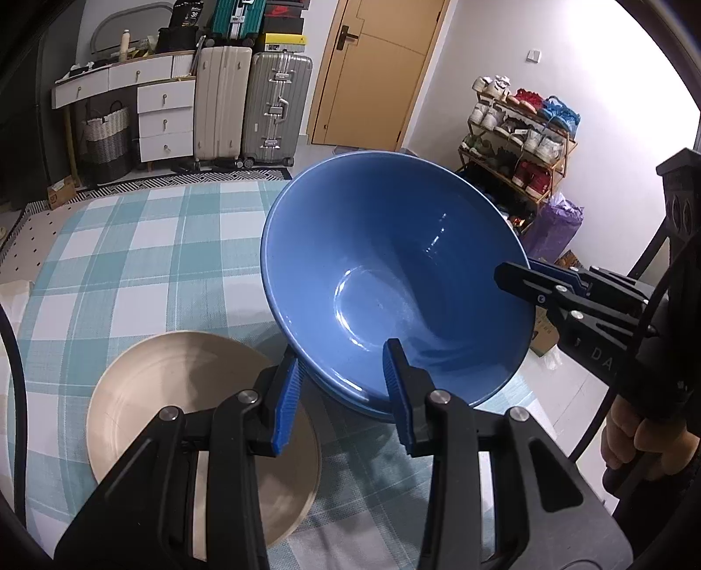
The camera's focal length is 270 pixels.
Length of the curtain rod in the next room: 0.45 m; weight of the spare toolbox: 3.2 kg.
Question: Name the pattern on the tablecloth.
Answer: Checks

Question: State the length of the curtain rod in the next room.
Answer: The curtain rod in the next room is 0.45 m long.

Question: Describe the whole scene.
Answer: A robotic or hand-held gripper is in the foreground over a table with a cloth, a beige plate and a tilted blue bowl, and another gripper at the right is at the bowl's rim. Behind the table are a white desk with drawers, some suitcases, a closed wooden door and a rack of shoes.

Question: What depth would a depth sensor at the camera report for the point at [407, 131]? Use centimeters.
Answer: 292.7

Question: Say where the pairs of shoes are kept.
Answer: The shoes are on a tiered rack against the wall.

